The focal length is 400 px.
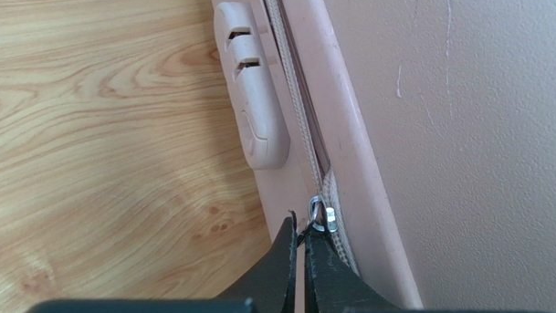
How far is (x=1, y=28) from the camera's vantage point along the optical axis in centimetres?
23.3

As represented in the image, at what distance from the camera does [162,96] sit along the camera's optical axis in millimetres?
253

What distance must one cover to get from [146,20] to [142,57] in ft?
0.097

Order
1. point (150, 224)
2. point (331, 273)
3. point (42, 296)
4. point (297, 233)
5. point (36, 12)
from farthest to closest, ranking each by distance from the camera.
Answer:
point (36, 12)
point (150, 224)
point (42, 296)
point (297, 233)
point (331, 273)

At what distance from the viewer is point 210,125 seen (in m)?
0.258

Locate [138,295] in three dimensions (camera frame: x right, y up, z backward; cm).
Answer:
(-7.1, -7.1, -20.1)

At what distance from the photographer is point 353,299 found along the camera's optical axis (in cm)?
7.8

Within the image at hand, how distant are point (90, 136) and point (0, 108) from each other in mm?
44

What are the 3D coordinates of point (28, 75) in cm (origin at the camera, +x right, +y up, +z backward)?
(-13.6, 4.4, -22.8)

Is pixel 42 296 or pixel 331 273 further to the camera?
pixel 42 296

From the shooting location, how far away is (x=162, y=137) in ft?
0.795

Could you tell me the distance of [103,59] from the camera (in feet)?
0.816

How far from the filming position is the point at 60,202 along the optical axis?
207mm

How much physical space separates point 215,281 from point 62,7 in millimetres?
189

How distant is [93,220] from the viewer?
0.685 ft

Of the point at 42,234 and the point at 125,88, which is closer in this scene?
the point at 42,234

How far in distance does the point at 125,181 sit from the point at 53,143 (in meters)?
0.041
